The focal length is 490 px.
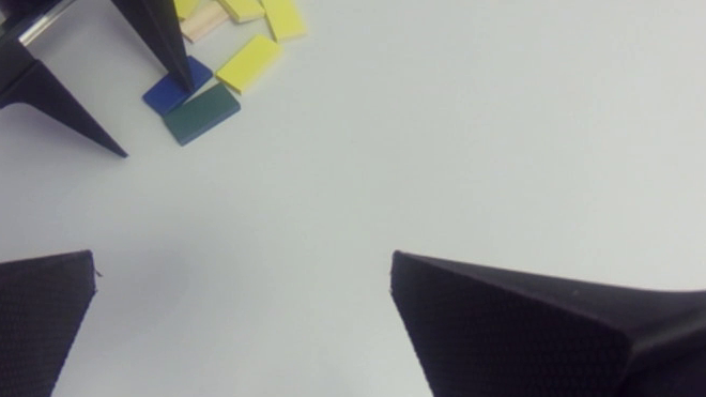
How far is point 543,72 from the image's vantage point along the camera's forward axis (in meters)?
0.320

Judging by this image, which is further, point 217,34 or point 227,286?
point 217,34

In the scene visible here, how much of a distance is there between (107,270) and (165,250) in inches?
1.32

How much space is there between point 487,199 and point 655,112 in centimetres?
17.6

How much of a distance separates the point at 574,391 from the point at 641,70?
0.368 meters

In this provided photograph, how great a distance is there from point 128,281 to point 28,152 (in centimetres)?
11.0

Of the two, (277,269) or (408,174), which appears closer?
(277,269)

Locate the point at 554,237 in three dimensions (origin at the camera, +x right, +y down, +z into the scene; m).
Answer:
(0.121, 0.025, 0.274)

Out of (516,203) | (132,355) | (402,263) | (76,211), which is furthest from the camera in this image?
(516,203)

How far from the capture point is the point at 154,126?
0.269 metres

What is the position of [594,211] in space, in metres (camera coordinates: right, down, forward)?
(0.154, 0.012, 0.284)

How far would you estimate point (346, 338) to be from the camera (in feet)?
0.782

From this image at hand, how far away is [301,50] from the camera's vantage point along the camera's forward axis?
302 millimetres

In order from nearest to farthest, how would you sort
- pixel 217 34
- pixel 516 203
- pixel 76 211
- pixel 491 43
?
1. pixel 76 211
2. pixel 516 203
3. pixel 217 34
4. pixel 491 43

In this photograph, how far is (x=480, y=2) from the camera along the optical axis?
13.40 inches

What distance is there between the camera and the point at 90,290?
101 millimetres

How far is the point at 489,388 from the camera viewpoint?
0.080 metres

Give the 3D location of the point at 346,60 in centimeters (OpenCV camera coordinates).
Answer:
(-0.3, -8.7, 30.3)

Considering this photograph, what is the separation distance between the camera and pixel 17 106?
0.262 metres

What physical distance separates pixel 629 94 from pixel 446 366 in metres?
0.320

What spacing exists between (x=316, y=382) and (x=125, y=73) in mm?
219

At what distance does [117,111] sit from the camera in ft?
0.885

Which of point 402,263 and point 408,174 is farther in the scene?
point 408,174
